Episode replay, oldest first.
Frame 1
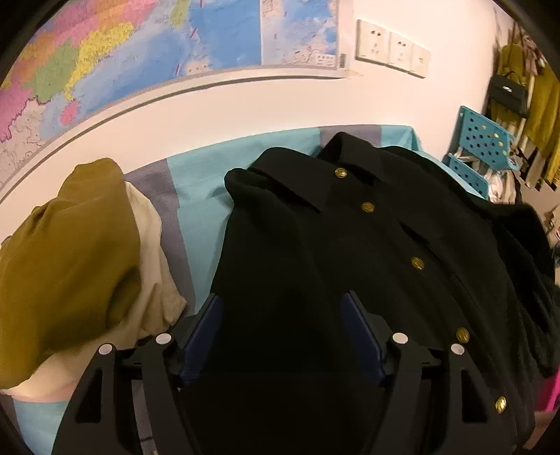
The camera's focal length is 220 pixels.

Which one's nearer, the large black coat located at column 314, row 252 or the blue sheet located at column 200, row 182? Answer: The large black coat
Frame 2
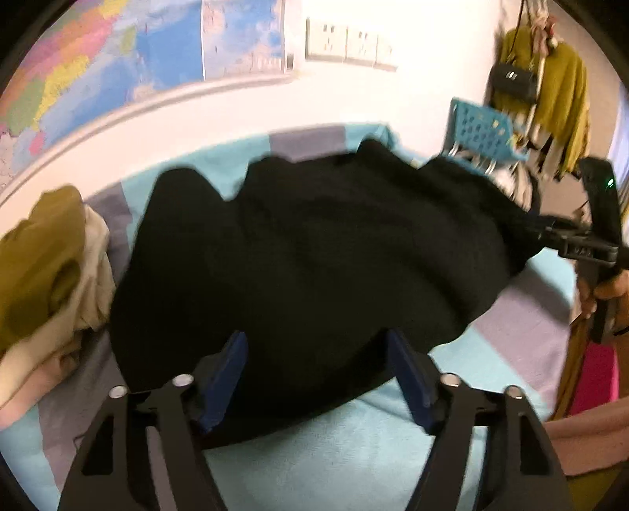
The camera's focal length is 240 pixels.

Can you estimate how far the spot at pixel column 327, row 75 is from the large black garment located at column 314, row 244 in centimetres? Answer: 39.1 centimetres
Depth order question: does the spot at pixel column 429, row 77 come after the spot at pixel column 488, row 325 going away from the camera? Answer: Yes
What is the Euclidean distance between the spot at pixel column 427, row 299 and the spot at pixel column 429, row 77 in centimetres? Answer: 68.6 centimetres
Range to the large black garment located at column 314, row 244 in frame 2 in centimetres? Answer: 16.2 centimetres
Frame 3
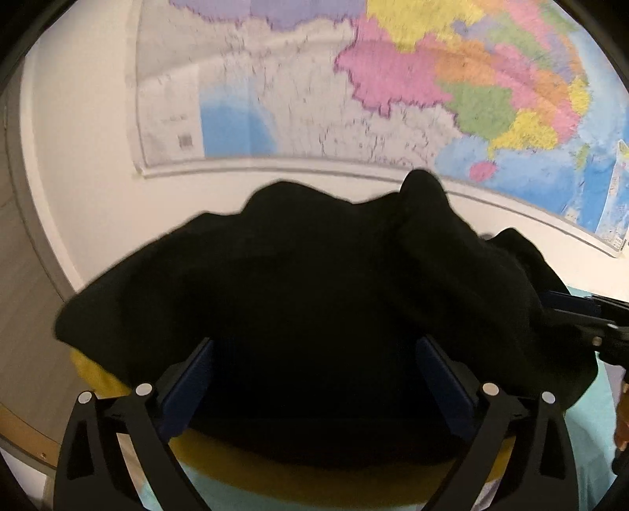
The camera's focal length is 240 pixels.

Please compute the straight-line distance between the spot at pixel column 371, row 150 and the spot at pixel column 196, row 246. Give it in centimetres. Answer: 21.0 centimetres
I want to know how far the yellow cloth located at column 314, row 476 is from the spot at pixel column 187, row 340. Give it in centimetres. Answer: 10.6 centimetres
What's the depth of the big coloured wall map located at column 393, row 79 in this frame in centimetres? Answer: 18.9 centimetres
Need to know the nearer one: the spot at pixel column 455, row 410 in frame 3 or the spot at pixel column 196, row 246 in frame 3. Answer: The spot at pixel column 455, row 410 in frame 3
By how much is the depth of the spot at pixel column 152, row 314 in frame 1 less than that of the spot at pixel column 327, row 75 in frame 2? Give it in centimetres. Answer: 20.9 centimetres
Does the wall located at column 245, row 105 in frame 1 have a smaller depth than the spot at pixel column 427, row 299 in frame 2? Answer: No
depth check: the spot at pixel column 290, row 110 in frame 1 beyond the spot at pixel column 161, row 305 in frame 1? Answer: Yes
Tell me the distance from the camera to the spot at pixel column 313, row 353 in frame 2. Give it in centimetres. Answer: 11.9 centimetres
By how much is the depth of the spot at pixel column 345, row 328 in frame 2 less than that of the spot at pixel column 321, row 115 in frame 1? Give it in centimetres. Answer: 20.8 centimetres
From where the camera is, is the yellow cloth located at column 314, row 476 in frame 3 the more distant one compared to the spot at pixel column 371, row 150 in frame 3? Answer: No
